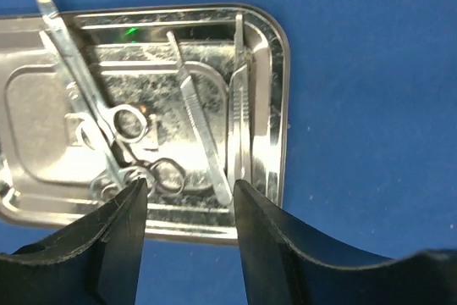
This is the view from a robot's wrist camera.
Q: How far is the tray near (32, 169) displaced sideways from the gripper fingers?
A: 129 mm to the left
Q: How far would the fingers have to move in a straight line to touch the scissors near (106, 114)?
A: Approx. 112 mm
Q: After going 30 mm forward, am I still short of the tray near (32, 169)?
A: Yes
